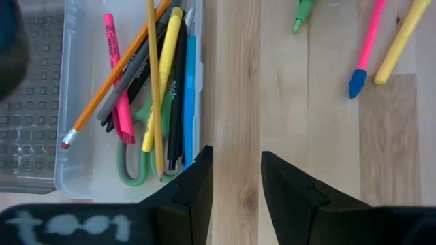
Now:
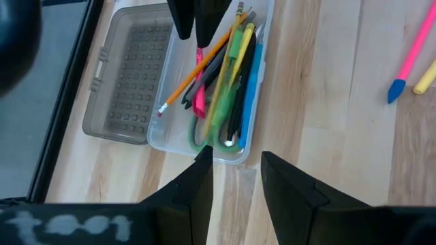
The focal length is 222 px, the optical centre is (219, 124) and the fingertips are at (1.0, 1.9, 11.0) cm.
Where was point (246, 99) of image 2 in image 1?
[186, 110]
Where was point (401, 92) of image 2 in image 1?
[363, 84]
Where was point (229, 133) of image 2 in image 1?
[170, 160]
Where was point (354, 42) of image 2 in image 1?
[306, 26]
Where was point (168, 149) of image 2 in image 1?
[93, 191]
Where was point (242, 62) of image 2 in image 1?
[174, 61]
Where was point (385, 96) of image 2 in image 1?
[346, 90]
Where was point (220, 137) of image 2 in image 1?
[160, 164]
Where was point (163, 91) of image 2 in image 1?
[68, 110]
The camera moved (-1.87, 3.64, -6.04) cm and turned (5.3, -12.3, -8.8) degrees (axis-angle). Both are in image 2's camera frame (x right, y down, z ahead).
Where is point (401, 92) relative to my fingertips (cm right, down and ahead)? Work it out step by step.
Same point in image 1: (363, 84)
Lens distortion: small
Without the rotation = (363, 84) rotated by (-5.3, 12.3, 8.8) degrees = (445, 130)
Disparity in x = 445 - 401 = 44 px
Pixels from centre = 445 - 219 = 226 px
Depth = (focal length × move right - pixels from centre × move ahead) / disparity = (222 × (-1.87) - 226 × (-6.04)) / 44 = (-415.14 - (-1365.04)) / 44 = 949.9 / 44 = 21.6 cm
Right of the camera ≈ 18.0 cm
Down from the camera ≈ -3.3 cm
From the fingertips = (right, down, depth) - fingertips = (18.0, -3.3, 21.6) - (1.0, 1.9, 11.0) = (17.0, -5.2, 10.6) cm
If I closed now, would that point be between the fingertips? no
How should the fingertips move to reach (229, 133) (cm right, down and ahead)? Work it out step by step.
Same point in image 1: (170, 160)
Lens distortion: small
Without the rotation = (170, 160) rotated by (-5.3, 12.3, 8.8) degrees = (211, 176)
Disparity in y = 176 - 133 = 43 px
Pixels from centre = 176 - 124 = 52 px
Depth = (focal length × move down - pixels from centre × move ahead) / disparity = (222 × 3.64 - 52 × (-6.04)) / 43 = (808.08 - (-314.08)) / 43 = 1122.16 / 43 = 26.1 cm
Right of the camera = (x - centre x) × depth / focal length = (229 - 219) × 26.1 / 222 = 1.2 cm
Down from the camera = (y - centre y) × depth / focal length = (133 - 124) × 26.1 / 222 = 1.1 cm
From the fingertips = (right, down, depth) - fingertips = (1.2, 1.1, 26.1) - (1.0, 1.9, 11.0) = (0.2, -0.8, 15.1) cm
If I closed now, would that point be between the fingertips? no
